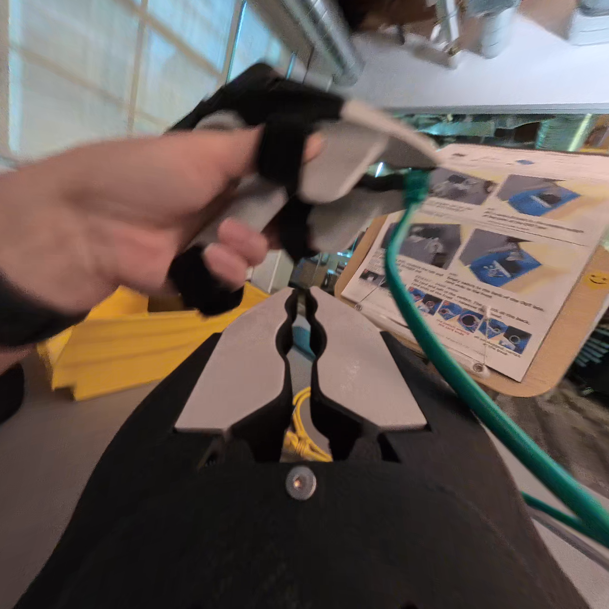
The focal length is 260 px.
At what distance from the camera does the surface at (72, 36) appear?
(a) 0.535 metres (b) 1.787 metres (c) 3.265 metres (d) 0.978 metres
(b) 1.787 metres
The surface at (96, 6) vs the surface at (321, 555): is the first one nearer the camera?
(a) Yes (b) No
(b) No
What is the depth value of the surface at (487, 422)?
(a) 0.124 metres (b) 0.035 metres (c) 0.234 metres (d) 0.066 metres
(d) 0.066 metres
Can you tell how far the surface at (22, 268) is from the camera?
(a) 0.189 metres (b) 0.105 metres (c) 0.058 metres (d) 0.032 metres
(b) 0.105 metres
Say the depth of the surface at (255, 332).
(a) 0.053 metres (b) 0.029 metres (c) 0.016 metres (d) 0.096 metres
(d) 0.096 metres
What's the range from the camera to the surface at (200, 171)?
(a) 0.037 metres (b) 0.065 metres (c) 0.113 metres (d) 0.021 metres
(c) 0.113 metres
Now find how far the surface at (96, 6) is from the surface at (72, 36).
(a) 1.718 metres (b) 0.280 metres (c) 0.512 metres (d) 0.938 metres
(b) 0.280 metres
